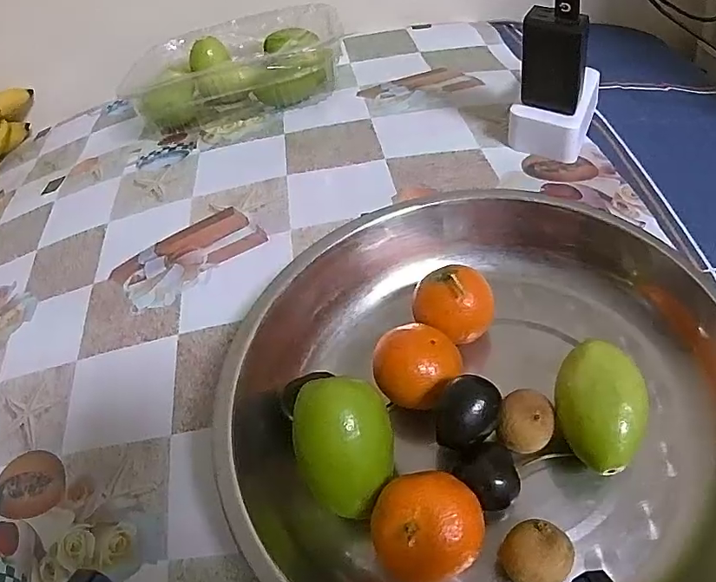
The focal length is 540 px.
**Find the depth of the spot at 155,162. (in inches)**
~15.9 inches

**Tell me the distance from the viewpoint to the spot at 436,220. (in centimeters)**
~27.0 centimeters

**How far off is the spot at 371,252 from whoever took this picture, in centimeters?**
~26.6 centimeters

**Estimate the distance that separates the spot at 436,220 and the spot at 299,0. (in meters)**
~0.372 meters

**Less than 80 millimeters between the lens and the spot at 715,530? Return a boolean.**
false

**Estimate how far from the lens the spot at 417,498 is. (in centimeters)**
~16.5 centimeters

